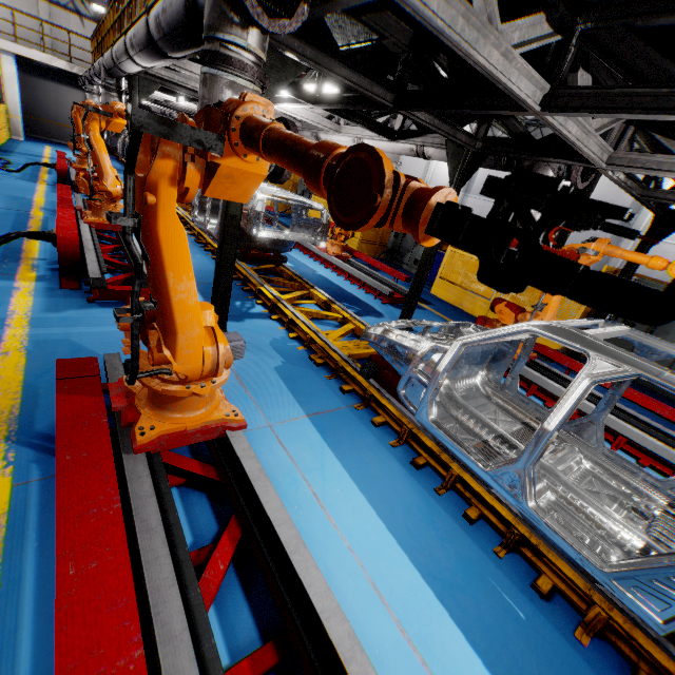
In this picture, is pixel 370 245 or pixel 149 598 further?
pixel 370 245

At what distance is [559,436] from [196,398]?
12.8 ft

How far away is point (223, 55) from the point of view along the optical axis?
259 cm

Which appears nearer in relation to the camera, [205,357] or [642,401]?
[205,357]

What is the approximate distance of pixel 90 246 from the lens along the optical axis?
554 centimetres

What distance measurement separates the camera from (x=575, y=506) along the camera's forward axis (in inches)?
116

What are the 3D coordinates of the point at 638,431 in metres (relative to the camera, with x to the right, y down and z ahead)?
(4.17, 1.31, 4.67)

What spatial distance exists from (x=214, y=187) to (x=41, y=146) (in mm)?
23708

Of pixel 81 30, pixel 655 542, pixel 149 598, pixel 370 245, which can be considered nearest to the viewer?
pixel 149 598

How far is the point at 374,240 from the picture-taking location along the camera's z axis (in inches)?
540

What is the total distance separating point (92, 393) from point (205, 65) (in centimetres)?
268

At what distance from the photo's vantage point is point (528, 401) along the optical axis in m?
4.17

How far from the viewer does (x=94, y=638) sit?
128 centimetres

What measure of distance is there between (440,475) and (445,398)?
0.90 meters

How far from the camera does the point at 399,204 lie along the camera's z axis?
0.94 meters

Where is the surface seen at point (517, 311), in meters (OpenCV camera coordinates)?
(3.15, -0.45, 5.91)

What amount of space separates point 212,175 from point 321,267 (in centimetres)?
840

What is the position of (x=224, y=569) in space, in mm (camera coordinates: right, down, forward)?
(-673, 1375, 2004)

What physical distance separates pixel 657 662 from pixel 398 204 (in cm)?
347

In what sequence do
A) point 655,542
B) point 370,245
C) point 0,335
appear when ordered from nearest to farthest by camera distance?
point 655,542, point 0,335, point 370,245

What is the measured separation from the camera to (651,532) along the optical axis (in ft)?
9.55

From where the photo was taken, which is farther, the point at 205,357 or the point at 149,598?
the point at 205,357

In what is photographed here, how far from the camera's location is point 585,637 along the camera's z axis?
236 centimetres
